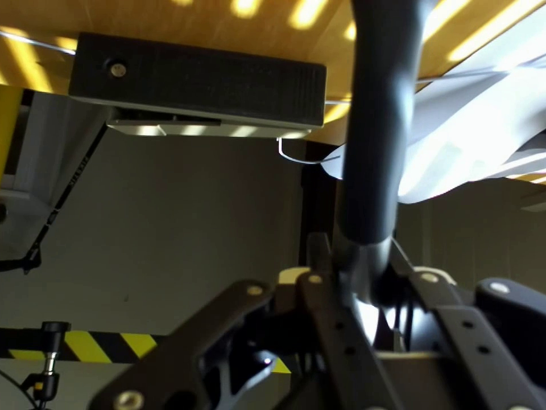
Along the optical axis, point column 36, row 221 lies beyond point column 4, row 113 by 2.2 feet.
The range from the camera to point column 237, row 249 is 5.7 feet.
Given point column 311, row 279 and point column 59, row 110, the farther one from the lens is point column 59, row 110.
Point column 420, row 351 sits 0.4 feet from the camera.
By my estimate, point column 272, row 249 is 5.9 feet from the camera.
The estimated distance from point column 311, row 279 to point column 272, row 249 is 5.5 feet.
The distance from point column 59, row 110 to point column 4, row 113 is 2.2 feet.
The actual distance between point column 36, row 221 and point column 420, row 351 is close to 5.3 feet.
